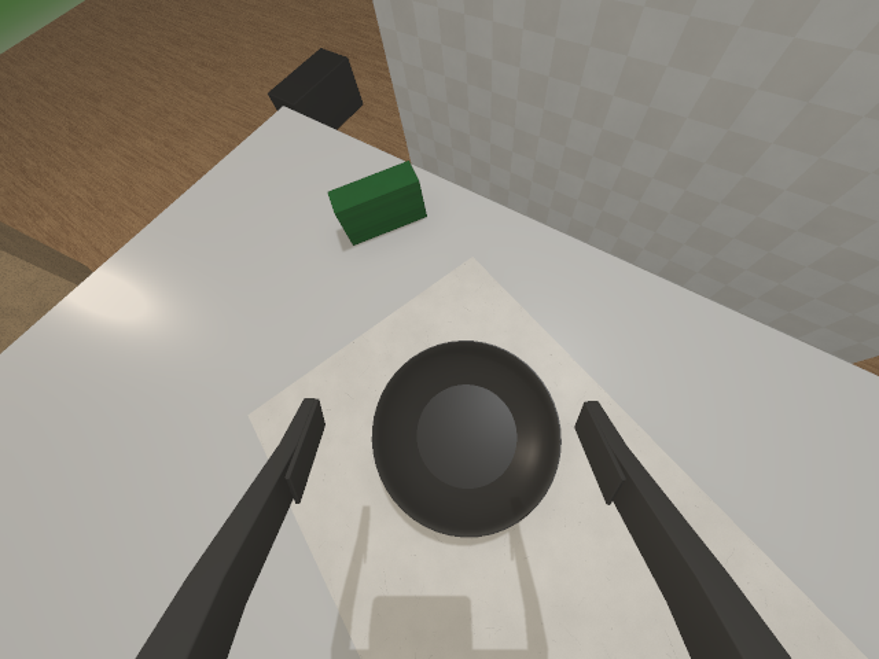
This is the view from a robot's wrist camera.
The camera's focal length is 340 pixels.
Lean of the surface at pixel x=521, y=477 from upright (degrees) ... 54
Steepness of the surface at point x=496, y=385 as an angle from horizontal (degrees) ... 30
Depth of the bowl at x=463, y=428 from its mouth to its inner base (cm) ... 4.2
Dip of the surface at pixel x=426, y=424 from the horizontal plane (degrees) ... 0
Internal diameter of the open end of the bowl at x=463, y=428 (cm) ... 15.4
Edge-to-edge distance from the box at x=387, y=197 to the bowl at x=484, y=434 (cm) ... 18.4
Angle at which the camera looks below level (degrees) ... 66
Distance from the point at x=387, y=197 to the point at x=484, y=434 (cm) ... 27.4
